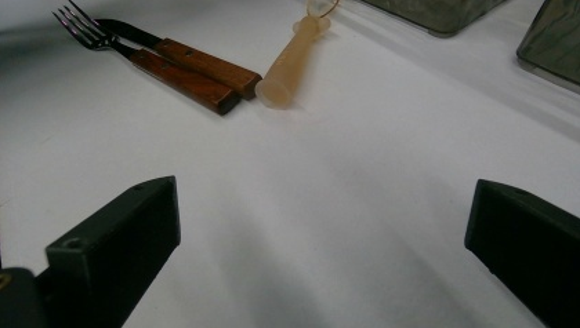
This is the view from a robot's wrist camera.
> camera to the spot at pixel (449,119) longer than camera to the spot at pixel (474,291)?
Yes.
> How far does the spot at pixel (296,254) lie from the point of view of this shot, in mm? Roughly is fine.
Approximately 120 mm.
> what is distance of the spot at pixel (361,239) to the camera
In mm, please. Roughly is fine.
Approximately 120 mm.
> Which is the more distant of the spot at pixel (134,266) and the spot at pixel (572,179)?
The spot at pixel (572,179).
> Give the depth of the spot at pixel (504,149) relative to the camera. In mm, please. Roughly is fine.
Approximately 134 mm.
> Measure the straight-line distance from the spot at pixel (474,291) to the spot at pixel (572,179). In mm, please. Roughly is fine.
Approximately 66 mm.
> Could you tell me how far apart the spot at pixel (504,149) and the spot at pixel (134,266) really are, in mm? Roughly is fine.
Approximately 150 mm.
